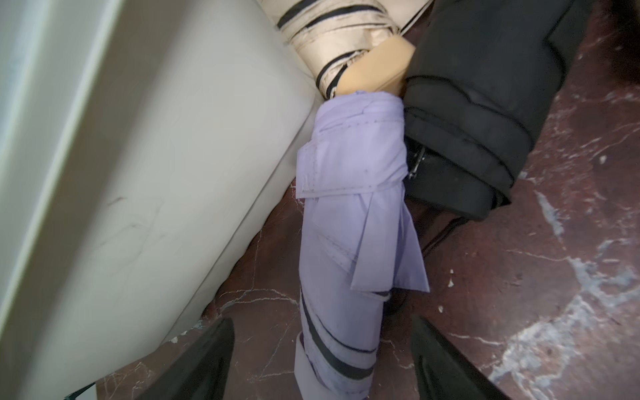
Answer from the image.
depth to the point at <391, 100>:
0.101m
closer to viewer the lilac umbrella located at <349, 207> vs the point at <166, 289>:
the lilac umbrella located at <349, 207>
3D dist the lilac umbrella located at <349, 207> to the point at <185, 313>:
0.172m
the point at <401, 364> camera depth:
0.139m
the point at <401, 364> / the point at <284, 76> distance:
0.168m
